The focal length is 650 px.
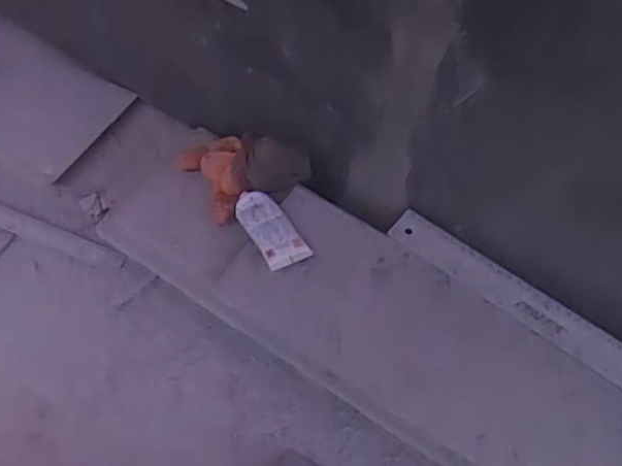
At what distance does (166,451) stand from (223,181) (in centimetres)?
27.6

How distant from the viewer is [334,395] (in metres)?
0.619

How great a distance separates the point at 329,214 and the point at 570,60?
10.62 inches

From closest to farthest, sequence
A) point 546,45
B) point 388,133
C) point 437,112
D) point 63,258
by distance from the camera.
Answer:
1. point 546,45
2. point 437,112
3. point 388,133
4. point 63,258

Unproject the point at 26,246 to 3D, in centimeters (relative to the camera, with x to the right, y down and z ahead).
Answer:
(-32.4, 1.6, 72.3)

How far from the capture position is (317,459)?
0.601 m

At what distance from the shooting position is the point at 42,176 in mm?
781

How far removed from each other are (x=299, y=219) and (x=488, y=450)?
0.273m

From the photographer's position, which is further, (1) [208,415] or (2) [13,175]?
(2) [13,175]

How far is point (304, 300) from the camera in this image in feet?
2.082

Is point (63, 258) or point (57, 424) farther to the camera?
point (63, 258)

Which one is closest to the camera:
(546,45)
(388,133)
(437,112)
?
(546,45)

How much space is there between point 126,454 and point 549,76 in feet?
1.591

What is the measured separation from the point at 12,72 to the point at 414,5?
2.264 ft

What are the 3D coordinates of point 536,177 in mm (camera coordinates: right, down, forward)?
(191, -47, 566)

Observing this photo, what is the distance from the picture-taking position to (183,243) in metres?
0.687

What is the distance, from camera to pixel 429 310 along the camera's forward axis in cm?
62.3

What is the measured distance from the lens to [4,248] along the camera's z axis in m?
0.717

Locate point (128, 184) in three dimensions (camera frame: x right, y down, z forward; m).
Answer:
(-0.207, -0.056, 0.727)

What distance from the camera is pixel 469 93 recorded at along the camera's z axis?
0.529m

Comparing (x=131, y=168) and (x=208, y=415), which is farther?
(x=131, y=168)

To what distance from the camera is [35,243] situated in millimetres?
724

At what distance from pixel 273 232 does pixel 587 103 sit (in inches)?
11.64
